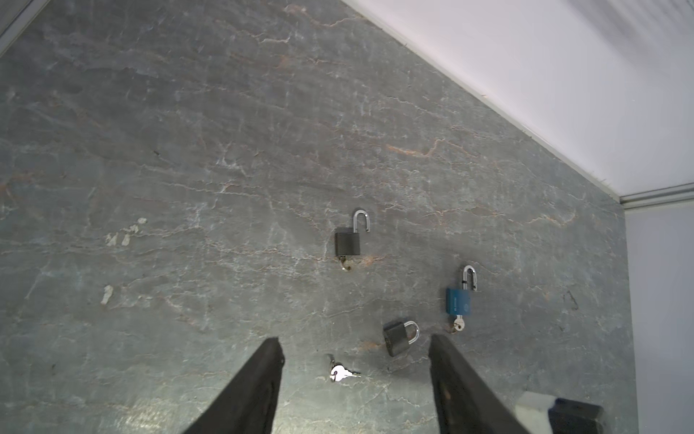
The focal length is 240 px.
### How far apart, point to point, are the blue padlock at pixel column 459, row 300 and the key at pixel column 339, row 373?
20 centimeters

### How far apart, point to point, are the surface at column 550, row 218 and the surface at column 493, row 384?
34 centimeters

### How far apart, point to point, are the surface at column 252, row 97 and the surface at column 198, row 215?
15 centimeters

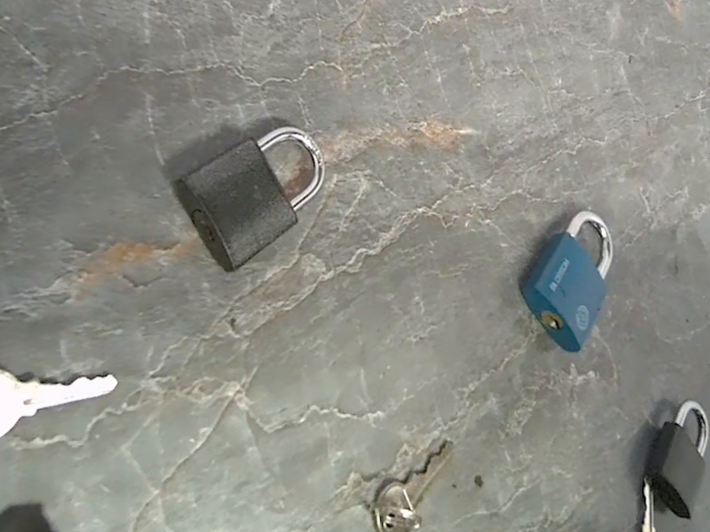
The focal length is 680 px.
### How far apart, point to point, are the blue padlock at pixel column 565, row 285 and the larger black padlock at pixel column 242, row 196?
16 centimeters

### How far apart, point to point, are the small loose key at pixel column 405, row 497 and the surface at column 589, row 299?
12 centimeters

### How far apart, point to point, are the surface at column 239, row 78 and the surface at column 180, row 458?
12 centimeters

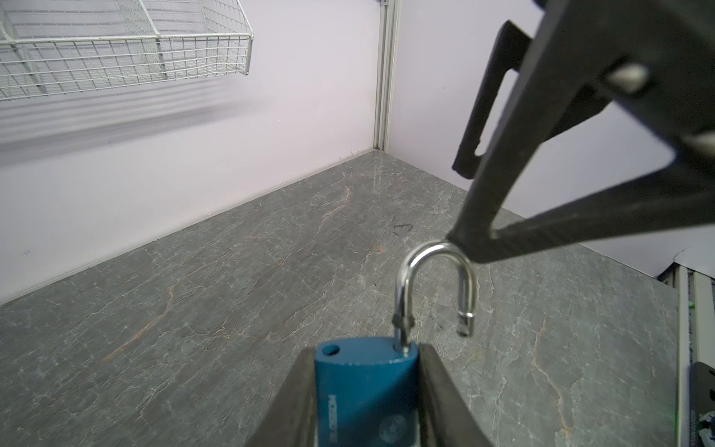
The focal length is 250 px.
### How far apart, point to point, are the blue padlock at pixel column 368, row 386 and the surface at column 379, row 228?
44 centimeters

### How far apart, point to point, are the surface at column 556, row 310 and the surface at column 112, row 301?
67 centimeters

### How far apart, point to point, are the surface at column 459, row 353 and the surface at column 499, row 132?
34 centimeters

